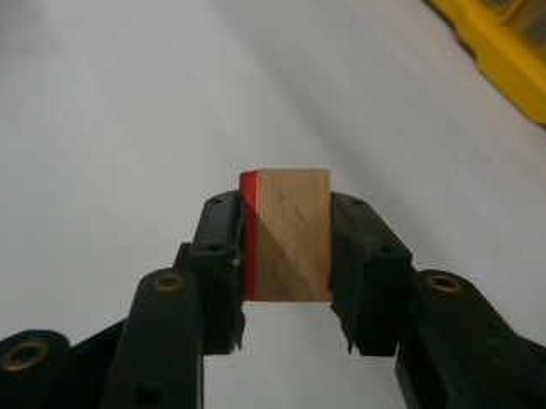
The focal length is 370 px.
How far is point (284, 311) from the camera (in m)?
0.210
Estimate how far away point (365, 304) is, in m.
0.076
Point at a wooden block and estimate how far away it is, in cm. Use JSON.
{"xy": [285, 193], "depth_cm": 9.6}
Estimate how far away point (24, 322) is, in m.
0.217
